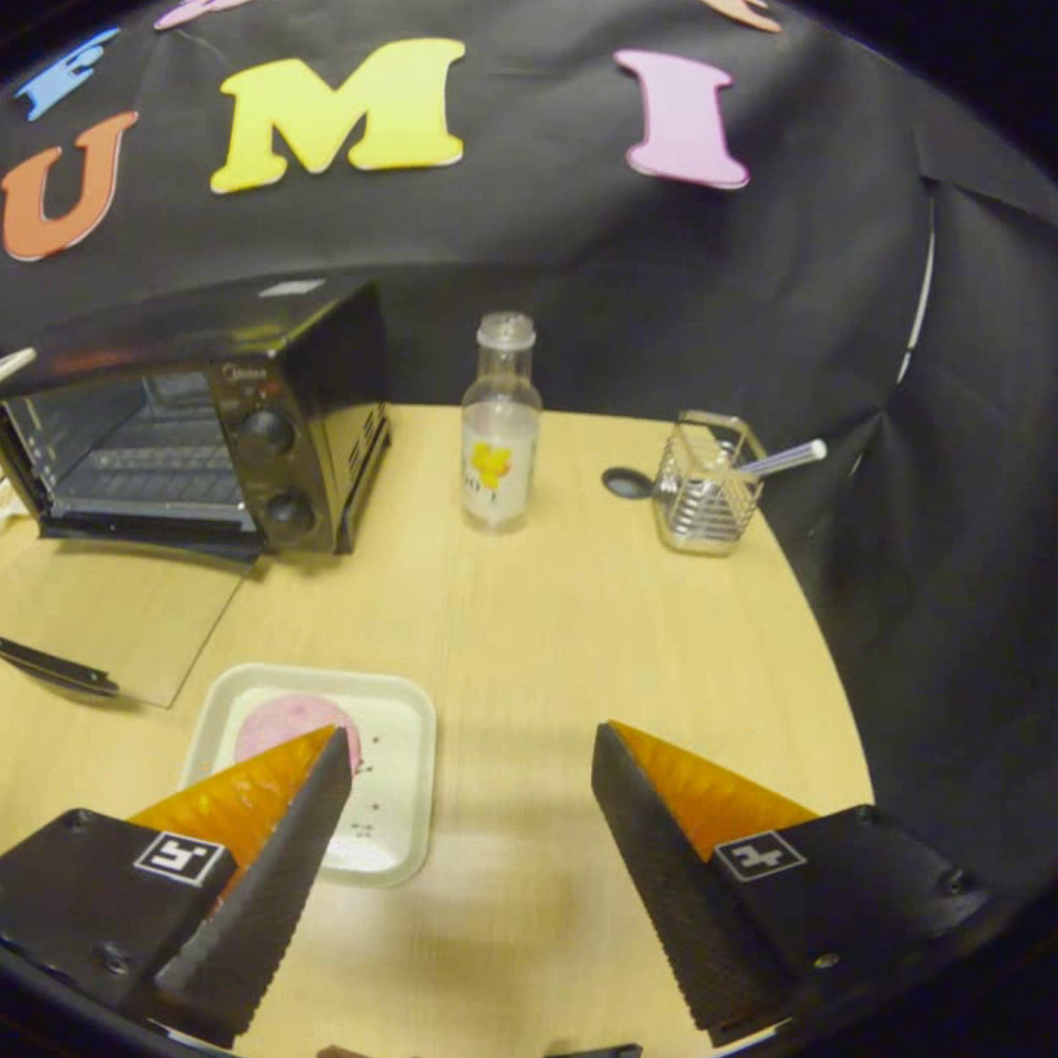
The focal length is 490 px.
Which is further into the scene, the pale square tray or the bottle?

My answer is the bottle.

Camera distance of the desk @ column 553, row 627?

That's 0.381 metres.

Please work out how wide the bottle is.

It's about 0.063 metres across.

